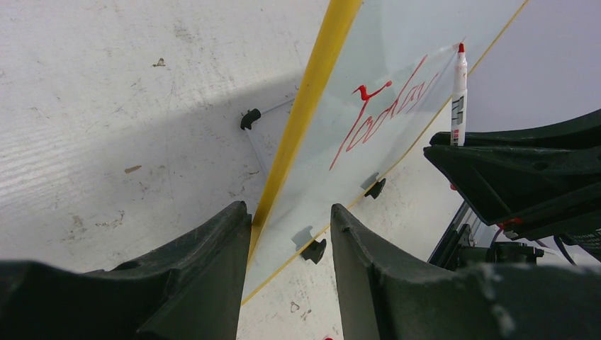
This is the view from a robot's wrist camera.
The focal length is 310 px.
Is the marker located at 460,83 further left than the gripper is?
1) No 2) Yes
=> 1
would 30 centimetres of forward travel leave the gripper short of the marker located at 460,83
1) Yes 2) No
=> 2
